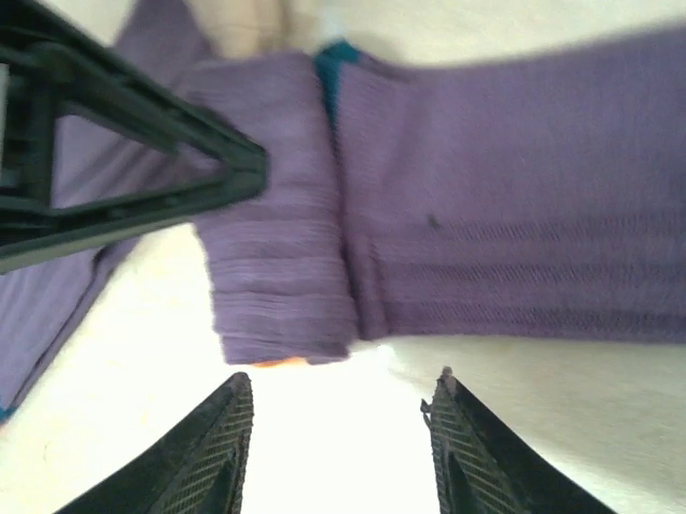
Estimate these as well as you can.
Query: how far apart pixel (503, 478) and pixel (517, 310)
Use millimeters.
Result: 73 millimeters.
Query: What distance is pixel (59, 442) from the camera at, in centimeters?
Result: 21.6 centimeters.
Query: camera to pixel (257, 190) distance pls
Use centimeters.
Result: 13.3 centimeters.
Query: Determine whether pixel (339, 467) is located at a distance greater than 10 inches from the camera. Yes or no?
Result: No.
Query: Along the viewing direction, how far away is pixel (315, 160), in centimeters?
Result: 13.2 centimeters.
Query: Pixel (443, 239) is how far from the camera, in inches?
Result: 5.4 inches.
